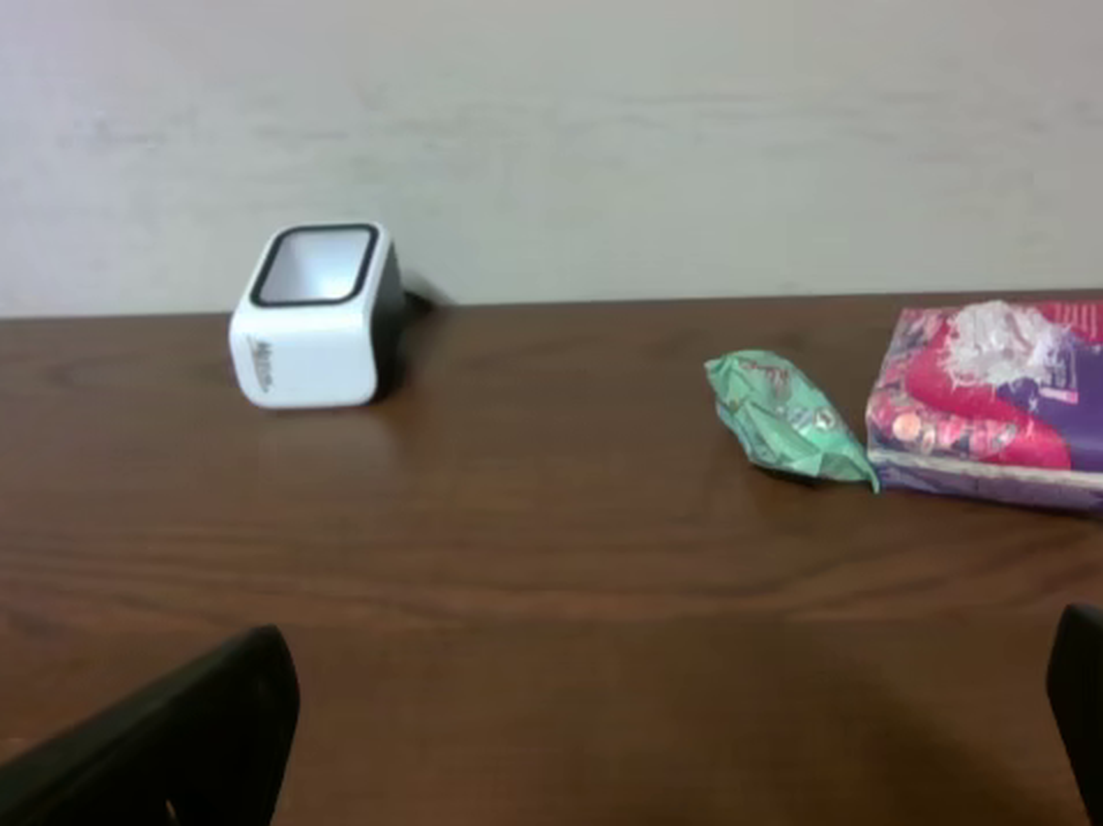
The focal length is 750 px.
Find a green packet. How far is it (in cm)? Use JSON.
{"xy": [785, 423], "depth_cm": 39.0}
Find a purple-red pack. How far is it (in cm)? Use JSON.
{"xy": [1000, 414], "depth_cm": 35.8}
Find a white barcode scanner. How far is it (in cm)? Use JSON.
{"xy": [324, 308], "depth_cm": 45.4}
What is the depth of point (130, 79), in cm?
52.8
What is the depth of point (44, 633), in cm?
32.4
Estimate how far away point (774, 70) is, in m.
0.523
